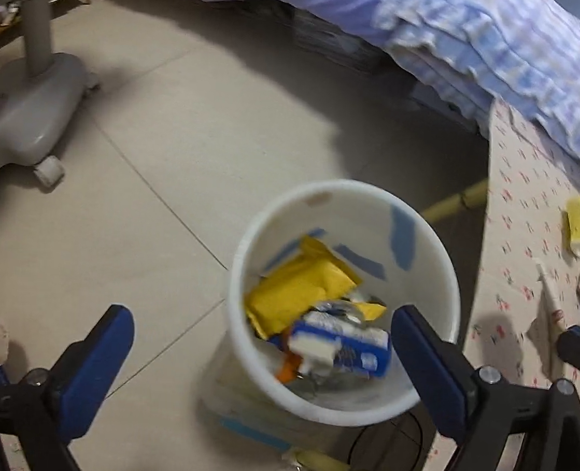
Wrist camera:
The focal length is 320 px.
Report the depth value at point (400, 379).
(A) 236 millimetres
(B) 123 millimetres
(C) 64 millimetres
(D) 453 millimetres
(A)

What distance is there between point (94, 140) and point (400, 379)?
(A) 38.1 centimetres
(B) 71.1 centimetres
(B)

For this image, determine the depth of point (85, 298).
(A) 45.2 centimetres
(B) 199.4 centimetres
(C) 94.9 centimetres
(A)

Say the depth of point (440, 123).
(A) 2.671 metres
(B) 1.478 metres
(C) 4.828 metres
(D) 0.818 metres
(D)

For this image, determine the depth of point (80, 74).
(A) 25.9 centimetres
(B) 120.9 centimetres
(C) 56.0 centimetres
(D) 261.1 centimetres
(C)

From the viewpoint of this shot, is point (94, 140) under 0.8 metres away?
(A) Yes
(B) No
(A)

